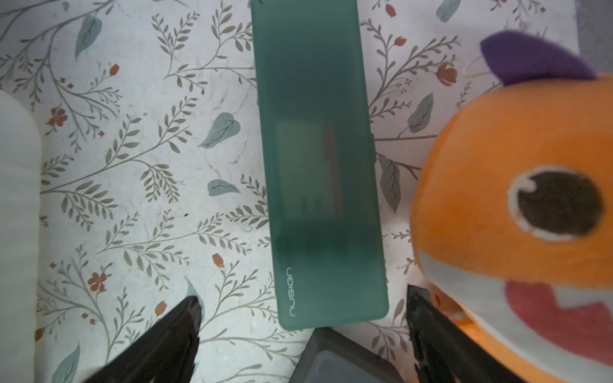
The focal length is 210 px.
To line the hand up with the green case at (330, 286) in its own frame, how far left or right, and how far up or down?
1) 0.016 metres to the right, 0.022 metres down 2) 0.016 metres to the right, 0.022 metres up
1
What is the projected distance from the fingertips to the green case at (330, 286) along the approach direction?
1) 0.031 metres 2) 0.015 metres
1
